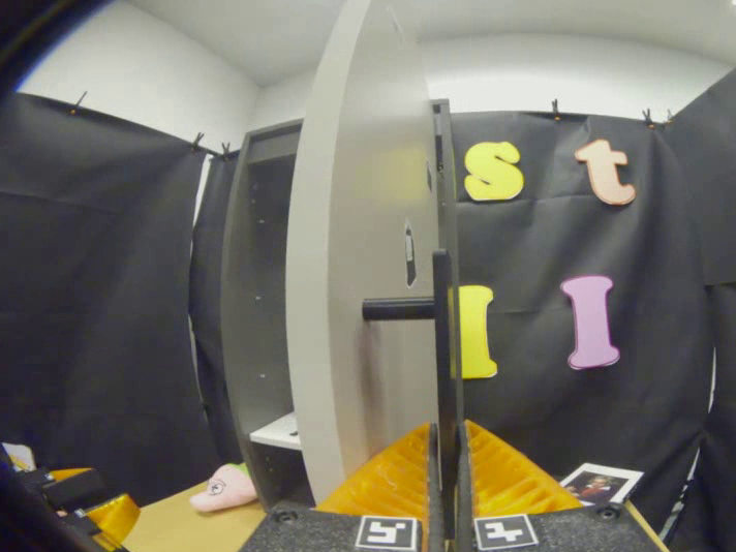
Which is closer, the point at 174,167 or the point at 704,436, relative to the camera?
the point at 704,436

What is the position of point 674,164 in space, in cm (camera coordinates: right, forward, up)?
(97.1, 68.2, 46.0)

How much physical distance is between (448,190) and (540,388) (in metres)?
0.698

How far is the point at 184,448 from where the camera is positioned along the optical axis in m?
0.901

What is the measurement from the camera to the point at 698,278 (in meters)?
0.606

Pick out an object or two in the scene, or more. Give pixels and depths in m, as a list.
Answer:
- photo card (602, 484): 0.446 m
- cabinet (257, 310): 0.566 m
- pink soft toy (221, 488): 0.597 m

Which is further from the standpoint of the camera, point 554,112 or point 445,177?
point 554,112

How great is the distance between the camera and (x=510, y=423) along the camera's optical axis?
790 mm

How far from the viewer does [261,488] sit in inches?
18.42

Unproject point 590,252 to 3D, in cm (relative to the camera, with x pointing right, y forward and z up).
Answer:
(63.2, 79.3, 8.8)

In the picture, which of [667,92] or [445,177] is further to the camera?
[667,92]

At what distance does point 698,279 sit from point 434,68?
4.738ft

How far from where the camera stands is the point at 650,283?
0.691 metres

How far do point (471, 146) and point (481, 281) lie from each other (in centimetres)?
53.1

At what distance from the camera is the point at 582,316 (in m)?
0.761

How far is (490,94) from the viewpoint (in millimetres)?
1078

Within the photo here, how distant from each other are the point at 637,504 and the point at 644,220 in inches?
44.90

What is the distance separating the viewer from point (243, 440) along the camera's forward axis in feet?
1.542
